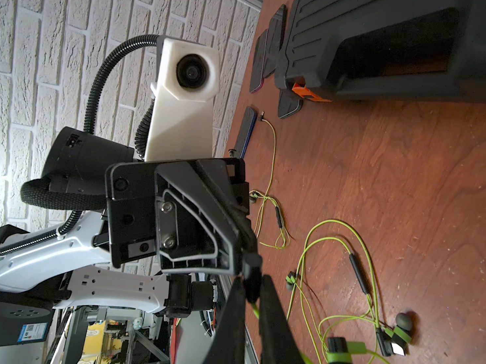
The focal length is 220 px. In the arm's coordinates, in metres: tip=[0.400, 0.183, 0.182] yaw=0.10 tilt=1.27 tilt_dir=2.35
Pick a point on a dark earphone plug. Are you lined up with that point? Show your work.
Dark earphone plug: at (251, 293)
Where the gripper would land if it went straight down: (459, 278)
Gap right in the image ≈ 0.005 m (measured in the arm's xy plane; from this camera angle, the point appears left of the landing spot)
Gap up in the image ≈ 0.000 m
Image right, in the arm's axes = (cos(yaw), sin(yaw)) = (cos(0.10), sin(0.10)) = (0.995, 0.100)
Image up, in the arm's axes = (-sin(yaw), cos(yaw)) = (-0.100, 0.995)
Move = gap right × image right + gap up × image up = 0.005 × (0.995, 0.100) + 0.000 × (-0.100, 0.995) = (0.005, 0.001) m
Target = tip + move = (0.400, 0.183) + (0.005, 0.001) = (0.405, 0.184) m
Distance to move = √(0.005² + 0.001²) = 0.005 m
Lined up (within 0.02 m)? 0.005 < 0.02, so yes
